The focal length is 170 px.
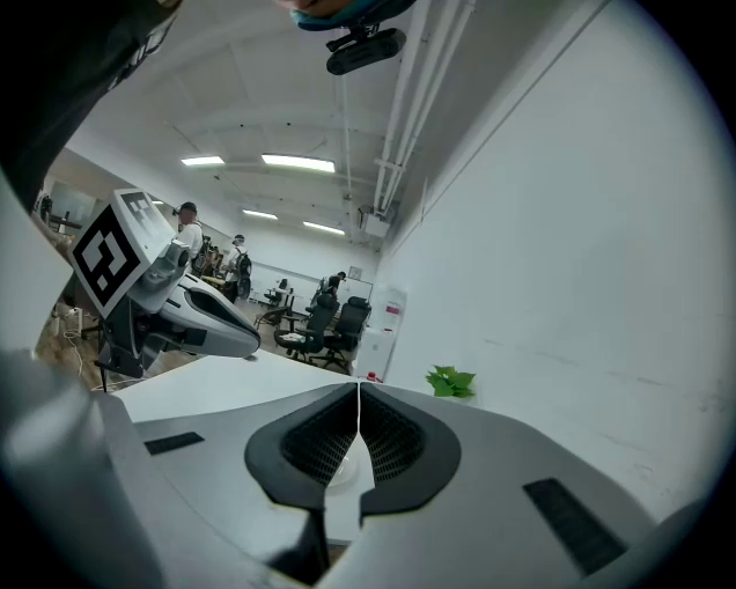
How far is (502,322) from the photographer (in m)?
0.49

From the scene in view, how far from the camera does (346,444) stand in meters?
0.09

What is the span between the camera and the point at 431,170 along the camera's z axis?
178.6 centimetres

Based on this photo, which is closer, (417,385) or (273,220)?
(417,385)

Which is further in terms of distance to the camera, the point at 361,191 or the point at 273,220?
the point at 273,220

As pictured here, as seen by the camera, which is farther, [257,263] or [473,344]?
[257,263]

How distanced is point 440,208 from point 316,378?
4.964 feet

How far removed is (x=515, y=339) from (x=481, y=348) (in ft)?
0.48

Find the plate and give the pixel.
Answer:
(346, 464)

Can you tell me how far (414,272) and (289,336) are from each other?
1.58m

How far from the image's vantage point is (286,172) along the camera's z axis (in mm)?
2922

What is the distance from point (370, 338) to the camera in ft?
5.25

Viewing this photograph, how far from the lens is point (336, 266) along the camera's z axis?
442.8 cm

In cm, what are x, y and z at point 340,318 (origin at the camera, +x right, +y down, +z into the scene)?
(-41.3, 37.0, 260.6)

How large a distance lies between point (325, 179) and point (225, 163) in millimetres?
2365

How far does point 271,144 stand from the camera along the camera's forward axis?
2.16 metres

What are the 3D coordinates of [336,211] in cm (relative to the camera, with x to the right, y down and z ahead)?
(-80.1, -211.1, 412.3)

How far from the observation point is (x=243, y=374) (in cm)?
46.5
